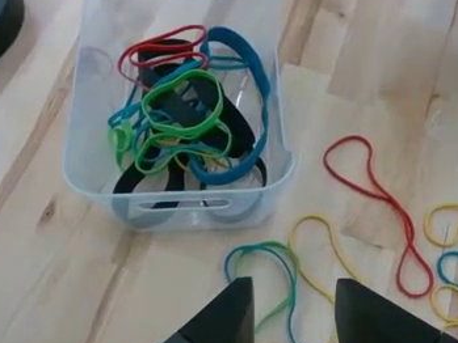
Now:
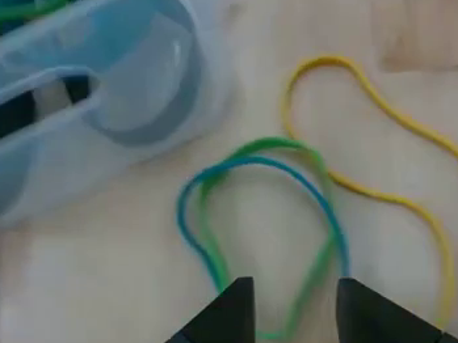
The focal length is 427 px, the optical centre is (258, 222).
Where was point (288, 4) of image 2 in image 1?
[312, 184]
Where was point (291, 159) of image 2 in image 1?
[285, 256]
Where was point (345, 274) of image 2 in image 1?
[290, 316]
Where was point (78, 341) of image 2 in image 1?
[155, 299]
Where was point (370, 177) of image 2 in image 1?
[317, 278]
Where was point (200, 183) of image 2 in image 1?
[241, 250]
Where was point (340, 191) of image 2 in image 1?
[302, 279]
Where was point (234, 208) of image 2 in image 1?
[251, 268]
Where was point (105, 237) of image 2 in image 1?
[186, 257]
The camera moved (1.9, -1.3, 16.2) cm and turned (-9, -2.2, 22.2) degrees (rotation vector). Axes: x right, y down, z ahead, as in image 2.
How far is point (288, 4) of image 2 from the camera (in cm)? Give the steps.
Same point in image 1: (312, 184)
Lens distortion: small
Without the rotation = (312, 184) rotated by (9, 2.2, -22.2) degrees = (298, 94)
Parallax in y = 94 − 4 = 90 px
Pixels from centre = 94 − 222 = -128 px
Depth = (focal length × move down − pixels from centre × move ahead) ÷ parallax = (427 × (-1.3) − (-128) × 16.2) ÷ 90 = (-555.1 − (-2073.6)) ÷ 90 = 1518.5 ÷ 90 = 16.9 cm
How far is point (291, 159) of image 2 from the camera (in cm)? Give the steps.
Same point in image 1: (285, 256)
Lens distortion: small
Without the rotation = (285, 256) rotated by (9, 2.2, -22.2) degrees = (299, 174)
Parallax in y = 174 − 159 = 15 px
Pixels from centre = 174 − 222 = -48 px
Depth = (focal length × move down − pixels from centre × move ahead) ÷ parallax = (427 × (-1.3) − (-48) × 16.2) ÷ 15 = (-555.1 − (-777.6)) ÷ 15 = 222.5 ÷ 15 = 14.8 cm
